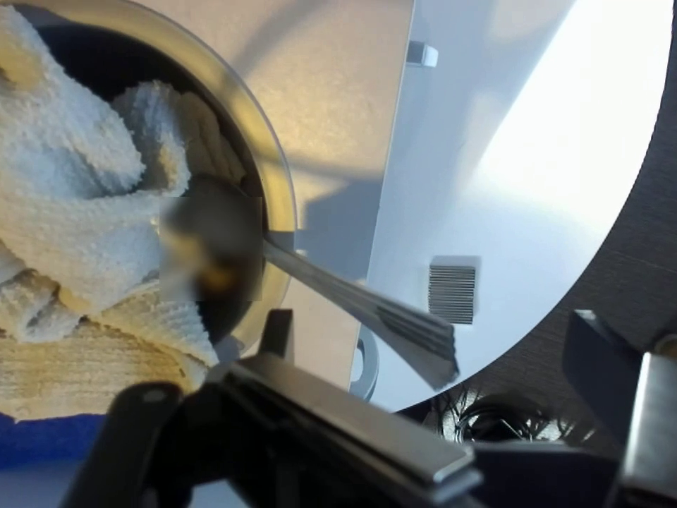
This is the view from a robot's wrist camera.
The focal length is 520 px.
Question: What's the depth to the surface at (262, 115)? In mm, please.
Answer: 189

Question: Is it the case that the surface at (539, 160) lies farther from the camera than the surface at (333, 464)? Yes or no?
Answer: Yes.

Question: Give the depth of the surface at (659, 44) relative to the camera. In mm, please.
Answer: 570

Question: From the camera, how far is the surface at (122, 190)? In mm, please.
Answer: 180

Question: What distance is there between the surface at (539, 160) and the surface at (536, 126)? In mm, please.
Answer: 41

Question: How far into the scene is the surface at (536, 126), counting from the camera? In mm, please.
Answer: 606

